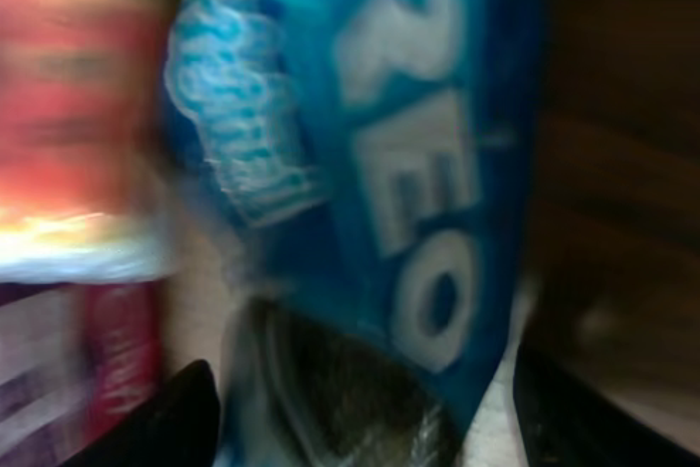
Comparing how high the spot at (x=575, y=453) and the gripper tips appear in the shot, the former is lower.
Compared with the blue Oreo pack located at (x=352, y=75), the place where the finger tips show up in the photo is lower.
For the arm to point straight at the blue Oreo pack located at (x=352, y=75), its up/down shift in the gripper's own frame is 6 cm up.
